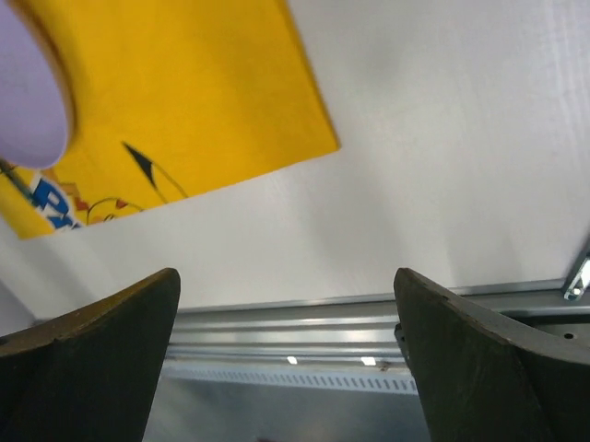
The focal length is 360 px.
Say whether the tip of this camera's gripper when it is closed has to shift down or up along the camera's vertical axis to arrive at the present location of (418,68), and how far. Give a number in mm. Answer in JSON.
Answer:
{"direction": "up", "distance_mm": 125}

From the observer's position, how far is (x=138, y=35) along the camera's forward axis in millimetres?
300

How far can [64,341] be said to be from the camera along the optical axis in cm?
7.5

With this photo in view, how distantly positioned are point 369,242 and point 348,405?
0.278 m

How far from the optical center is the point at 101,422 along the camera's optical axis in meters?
0.088

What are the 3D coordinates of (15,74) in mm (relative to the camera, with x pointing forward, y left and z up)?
(372, 291, 156)

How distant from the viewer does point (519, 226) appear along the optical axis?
0.277 m

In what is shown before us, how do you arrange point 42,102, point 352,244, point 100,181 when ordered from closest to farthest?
1. point 352,244
2. point 42,102
3. point 100,181

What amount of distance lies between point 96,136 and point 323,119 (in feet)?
0.837

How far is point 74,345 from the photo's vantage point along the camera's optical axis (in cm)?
7.6

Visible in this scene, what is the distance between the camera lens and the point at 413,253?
1.067 ft

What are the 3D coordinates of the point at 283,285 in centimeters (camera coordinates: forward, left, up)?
(41.2, 1.3, -7.0)

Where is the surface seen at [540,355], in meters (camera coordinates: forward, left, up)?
(0.064, -0.044, -0.024)

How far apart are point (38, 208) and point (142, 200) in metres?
0.206

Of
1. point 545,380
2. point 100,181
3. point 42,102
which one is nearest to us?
point 545,380

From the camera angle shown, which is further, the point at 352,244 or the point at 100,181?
the point at 100,181

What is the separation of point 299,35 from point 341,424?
511mm

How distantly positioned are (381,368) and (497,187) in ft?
0.834

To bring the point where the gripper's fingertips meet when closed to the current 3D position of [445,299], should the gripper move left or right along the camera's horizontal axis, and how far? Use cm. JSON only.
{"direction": "right", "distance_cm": 4.8}

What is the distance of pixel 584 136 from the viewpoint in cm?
23.0

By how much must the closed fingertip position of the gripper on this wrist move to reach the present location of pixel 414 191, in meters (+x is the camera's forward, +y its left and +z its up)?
(0.143, -0.100, 0.046)

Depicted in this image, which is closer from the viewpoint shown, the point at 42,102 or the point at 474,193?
the point at 474,193

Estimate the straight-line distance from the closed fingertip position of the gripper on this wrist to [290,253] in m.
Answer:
0.231

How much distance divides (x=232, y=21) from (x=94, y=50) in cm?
14.7

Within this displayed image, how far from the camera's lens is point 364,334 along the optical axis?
406mm

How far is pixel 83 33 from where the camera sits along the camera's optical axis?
12.51 inches

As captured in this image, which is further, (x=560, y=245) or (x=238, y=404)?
(x=238, y=404)
